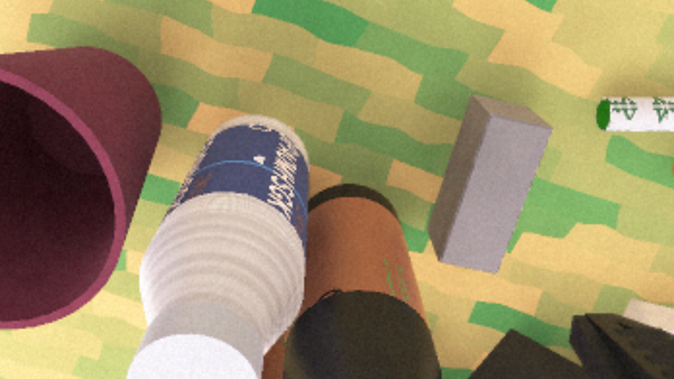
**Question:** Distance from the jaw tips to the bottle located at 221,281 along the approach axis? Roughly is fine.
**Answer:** 5 centimeters

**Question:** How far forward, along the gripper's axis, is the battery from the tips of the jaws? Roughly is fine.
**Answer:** 16 centimeters

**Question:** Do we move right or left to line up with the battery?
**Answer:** Right

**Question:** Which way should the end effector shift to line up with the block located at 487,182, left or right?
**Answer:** Right

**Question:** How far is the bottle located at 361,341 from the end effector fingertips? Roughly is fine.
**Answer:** 7 centimeters

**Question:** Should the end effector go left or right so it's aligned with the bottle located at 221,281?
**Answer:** Left

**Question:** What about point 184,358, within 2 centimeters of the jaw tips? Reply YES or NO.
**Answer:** NO

